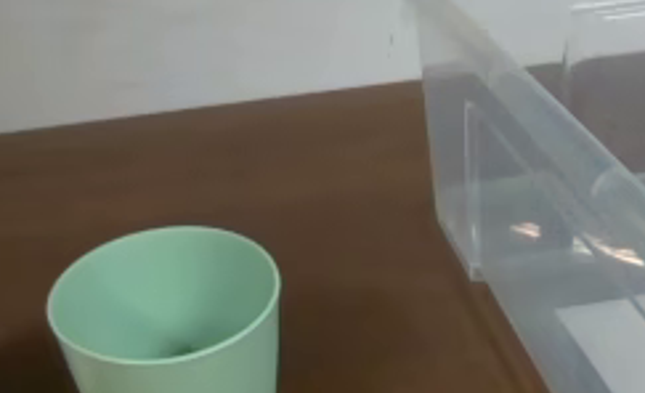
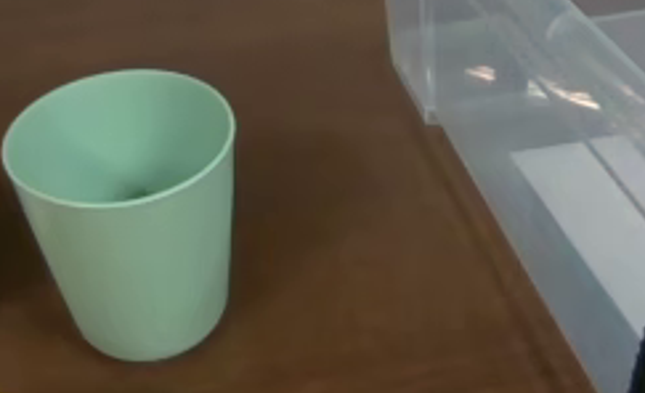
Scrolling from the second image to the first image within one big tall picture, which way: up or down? up
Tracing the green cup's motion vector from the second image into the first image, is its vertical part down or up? down
